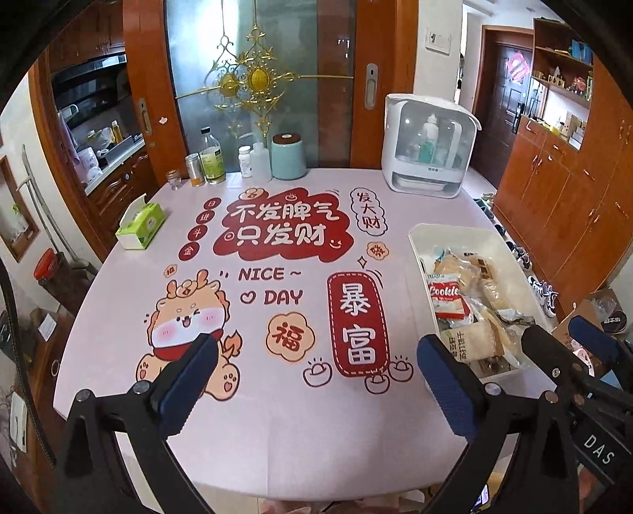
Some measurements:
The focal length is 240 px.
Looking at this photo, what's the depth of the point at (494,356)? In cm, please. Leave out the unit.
26.5

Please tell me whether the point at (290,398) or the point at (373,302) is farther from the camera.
point at (373,302)

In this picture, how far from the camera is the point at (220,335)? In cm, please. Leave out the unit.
38.4

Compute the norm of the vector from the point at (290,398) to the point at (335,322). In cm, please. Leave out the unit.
14.9

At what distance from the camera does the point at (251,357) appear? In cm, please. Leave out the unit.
36.0

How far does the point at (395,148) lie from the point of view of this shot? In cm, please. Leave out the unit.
57.9

